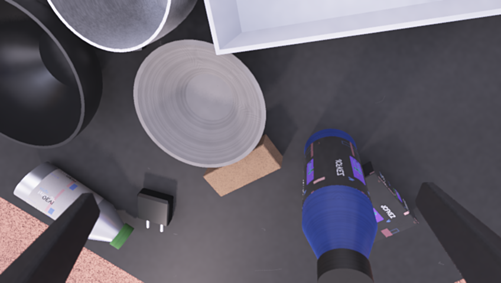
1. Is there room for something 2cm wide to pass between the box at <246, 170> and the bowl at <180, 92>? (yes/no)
no
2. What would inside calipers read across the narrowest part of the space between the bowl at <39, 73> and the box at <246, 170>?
roughly 12cm
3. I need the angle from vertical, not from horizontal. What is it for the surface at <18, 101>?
roughly 26 deg
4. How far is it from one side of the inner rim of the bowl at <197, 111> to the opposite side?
roughly 11cm
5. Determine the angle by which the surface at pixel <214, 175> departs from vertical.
roughly 90 deg
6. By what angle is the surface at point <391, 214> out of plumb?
roughly 90 deg
